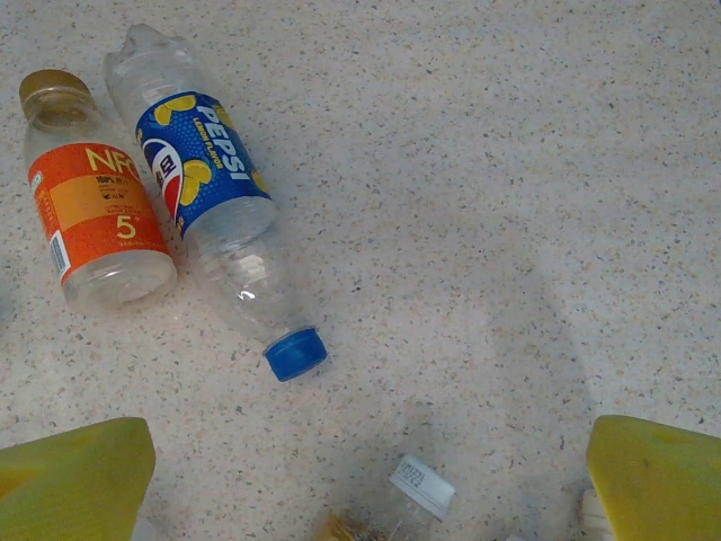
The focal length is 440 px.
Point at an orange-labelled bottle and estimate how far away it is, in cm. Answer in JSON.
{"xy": [96, 209], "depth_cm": 23.4}
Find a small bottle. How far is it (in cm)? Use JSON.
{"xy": [423, 487], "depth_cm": 20.9}
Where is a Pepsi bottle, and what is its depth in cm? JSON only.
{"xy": [208, 169], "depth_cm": 23.8}
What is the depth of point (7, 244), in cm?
29.0
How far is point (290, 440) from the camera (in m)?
0.257
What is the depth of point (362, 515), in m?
0.246
